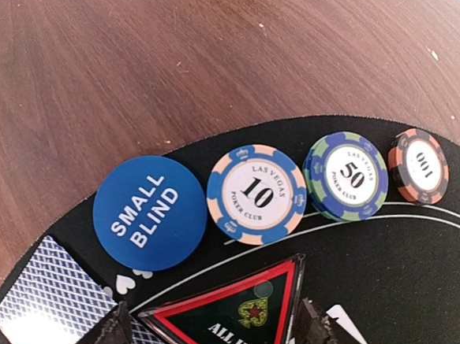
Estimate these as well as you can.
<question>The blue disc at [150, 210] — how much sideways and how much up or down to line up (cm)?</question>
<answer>2.6 cm to the left and 3.2 cm up.</answer>
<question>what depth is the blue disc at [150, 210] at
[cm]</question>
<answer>Roughly 10.7 cm.</answer>
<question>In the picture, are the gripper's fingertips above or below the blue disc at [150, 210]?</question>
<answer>Below.</answer>
